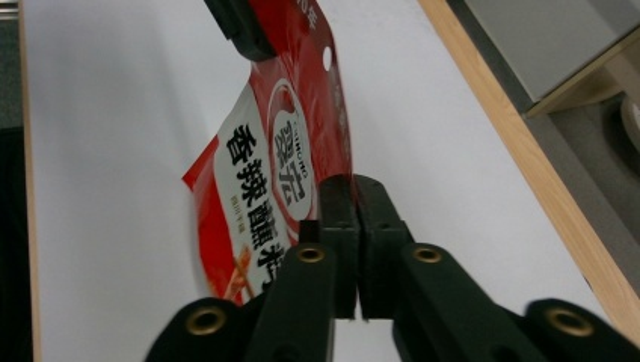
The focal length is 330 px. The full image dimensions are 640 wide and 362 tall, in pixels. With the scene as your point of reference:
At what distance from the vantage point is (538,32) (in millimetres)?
1271

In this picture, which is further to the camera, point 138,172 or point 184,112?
point 184,112

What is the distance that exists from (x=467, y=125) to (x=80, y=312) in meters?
0.44

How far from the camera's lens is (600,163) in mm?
1393

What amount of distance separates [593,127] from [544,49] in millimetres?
516

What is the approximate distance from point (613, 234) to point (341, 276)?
63.72 inches

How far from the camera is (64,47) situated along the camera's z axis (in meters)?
0.32

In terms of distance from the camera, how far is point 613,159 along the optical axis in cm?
142.8

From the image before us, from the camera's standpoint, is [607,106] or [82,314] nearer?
[82,314]

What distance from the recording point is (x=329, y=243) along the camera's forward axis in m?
0.08

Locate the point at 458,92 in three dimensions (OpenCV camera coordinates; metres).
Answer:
(0.187, -0.118, 0.441)

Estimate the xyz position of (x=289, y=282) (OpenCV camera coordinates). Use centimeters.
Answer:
(-0.6, 2.0, 6.3)

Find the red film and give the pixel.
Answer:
(302,151)

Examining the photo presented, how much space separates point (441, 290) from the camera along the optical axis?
61 millimetres

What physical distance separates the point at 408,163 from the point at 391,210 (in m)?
0.29

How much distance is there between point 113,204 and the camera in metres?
0.27

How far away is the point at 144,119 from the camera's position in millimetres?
310
